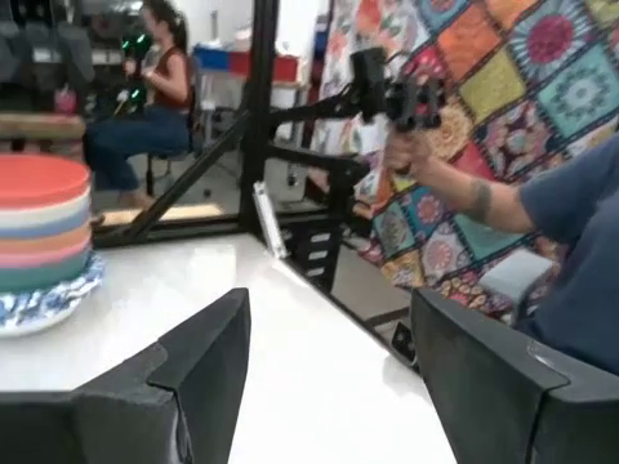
**Question:** depth from camera for the person at pixel (597, 245)
(in centimetres) Tell me briefly.
**Answer:** 55.8 cm.

**Question:** need distance pixel (552, 415) to pixel (397, 213)
(in centimetres) Tell me briefly.
**Answer:** About 197.3 cm.

**Question:** distance camera pixel (36, 119)
(in centimetres) Tell me briefly.
**Answer:** About 50.5 cm from the camera.

**Question:** If I'm looking through this camera, how far away is pixel (467, 404)? (in centimetres) Answer in a sentence.
**Answer:** The depth is 7.9 cm.

**Question:** How far does the camera sit from pixel (400, 423)? (in centimetres) Tell me briefly.
**Answer:** 44.1 cm or so.

**Question:** distance camera pixel (552, 415)
(in centimetres) Answer in a sentence.
**Answer:** I'd say 5.7 cm.

